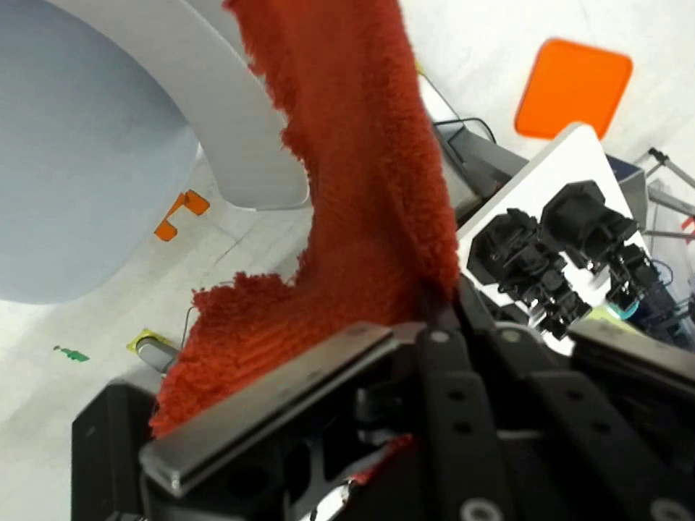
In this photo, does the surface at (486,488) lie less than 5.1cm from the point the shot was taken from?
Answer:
No.
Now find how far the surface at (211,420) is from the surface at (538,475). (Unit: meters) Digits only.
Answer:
0.056
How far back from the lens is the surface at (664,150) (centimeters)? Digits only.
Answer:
189.7
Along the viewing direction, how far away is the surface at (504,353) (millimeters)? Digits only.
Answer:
122
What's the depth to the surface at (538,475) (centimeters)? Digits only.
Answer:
8.3
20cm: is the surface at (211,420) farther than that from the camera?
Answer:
No.
